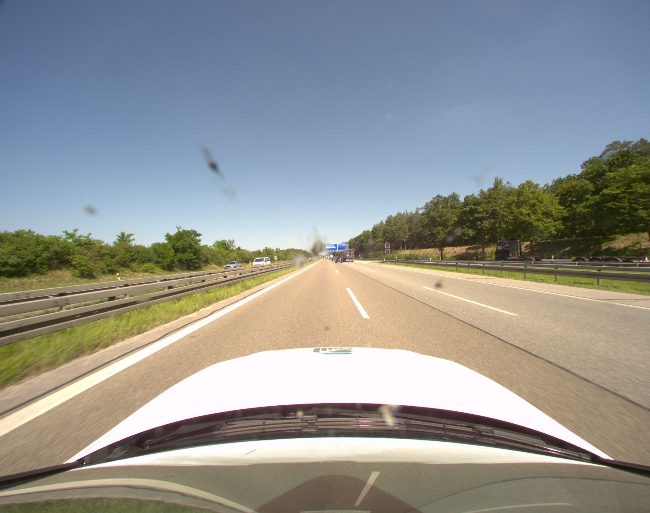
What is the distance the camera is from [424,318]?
5776 mm

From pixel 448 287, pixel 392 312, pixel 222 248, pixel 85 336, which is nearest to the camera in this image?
pixel 85 336

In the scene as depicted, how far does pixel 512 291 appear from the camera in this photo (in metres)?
9.79

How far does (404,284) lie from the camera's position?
12772 mm

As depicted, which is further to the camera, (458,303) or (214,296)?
(214,296)

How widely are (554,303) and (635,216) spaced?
115 feet

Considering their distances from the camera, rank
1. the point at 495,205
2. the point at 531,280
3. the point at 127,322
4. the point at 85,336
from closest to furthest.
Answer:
1. the point at 85,336
2. the point at 127,322
3. the point at 531,280
4. the point at 495,205

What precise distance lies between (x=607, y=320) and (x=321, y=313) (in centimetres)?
650

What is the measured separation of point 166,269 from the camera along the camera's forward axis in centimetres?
4712

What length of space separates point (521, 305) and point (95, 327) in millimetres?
10310

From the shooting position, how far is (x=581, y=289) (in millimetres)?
9926

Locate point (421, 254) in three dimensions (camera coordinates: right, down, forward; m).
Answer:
(28.88, -0.31, 76.45)

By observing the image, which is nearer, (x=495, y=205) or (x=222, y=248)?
(x=495, y=205)

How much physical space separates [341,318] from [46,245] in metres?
39.4

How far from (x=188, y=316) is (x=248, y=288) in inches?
223

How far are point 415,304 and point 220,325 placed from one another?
5.51 m

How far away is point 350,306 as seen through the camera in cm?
730

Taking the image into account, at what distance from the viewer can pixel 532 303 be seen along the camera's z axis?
7301 millimetres

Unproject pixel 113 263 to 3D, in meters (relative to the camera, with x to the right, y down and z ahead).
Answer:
(-32.06, 1.27, 36.06)

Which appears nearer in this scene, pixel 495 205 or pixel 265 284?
pixel 265 284

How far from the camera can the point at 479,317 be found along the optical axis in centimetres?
585

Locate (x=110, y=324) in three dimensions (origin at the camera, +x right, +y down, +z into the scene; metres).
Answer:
(-4.20, 1.31, 4.66)

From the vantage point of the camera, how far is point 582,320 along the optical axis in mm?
5398
